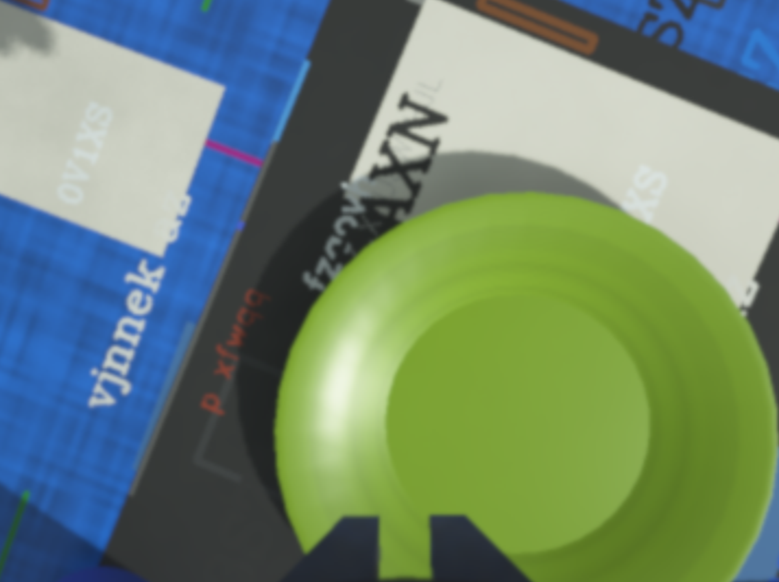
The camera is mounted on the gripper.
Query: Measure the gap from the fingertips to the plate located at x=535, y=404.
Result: 143 millimeters
